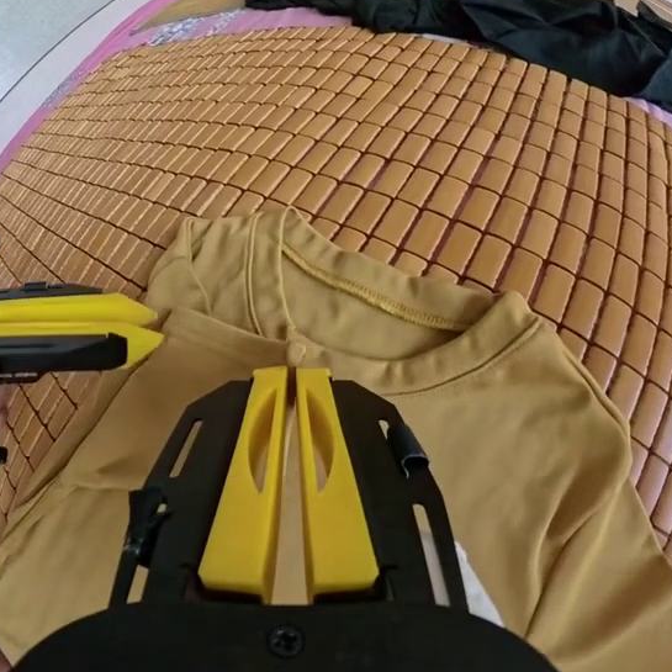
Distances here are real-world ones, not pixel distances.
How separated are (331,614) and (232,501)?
0.034 m

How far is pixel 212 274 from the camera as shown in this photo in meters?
0.235

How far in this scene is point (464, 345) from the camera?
0.608 ft

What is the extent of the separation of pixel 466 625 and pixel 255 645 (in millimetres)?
34

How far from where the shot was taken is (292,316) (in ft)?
0.704

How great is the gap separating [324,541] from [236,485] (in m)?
0.024

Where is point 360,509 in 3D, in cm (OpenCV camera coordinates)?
(0.6, 3.7, 6.9)

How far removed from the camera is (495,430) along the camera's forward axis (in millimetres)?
172

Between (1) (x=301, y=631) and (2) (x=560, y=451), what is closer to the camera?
(1) (x=301, y=631)

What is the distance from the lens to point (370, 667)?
0.036m

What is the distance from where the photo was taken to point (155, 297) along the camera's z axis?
0.237m

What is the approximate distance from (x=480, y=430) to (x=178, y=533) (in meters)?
0.159

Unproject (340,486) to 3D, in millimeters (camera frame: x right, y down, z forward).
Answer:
(2, 34, 75)

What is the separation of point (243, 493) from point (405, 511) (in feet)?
0.119

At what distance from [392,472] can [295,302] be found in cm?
15.5

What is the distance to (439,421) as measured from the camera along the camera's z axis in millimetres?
178

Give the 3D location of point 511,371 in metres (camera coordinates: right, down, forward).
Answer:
(0.097, 0.018, 0.179)

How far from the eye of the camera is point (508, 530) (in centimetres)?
15.1

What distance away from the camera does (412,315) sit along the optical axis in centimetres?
20.1

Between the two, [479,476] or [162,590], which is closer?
[162,590]
